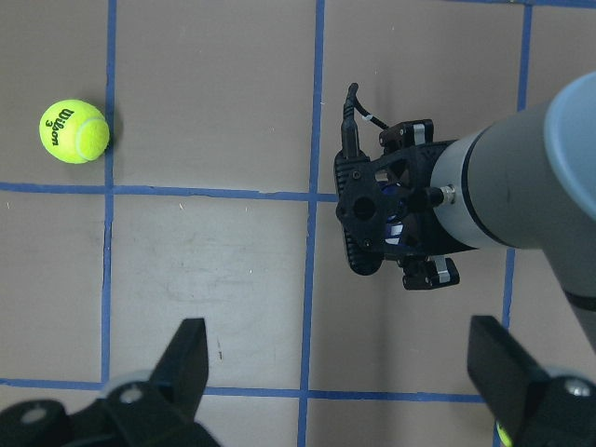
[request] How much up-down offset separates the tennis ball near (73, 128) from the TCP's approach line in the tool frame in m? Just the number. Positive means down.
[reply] -0.074
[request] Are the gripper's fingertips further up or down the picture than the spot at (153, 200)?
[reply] down
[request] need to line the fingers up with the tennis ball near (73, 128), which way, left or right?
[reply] left
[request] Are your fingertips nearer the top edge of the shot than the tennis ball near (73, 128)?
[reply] no
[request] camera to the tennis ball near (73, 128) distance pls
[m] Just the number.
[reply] 0.448
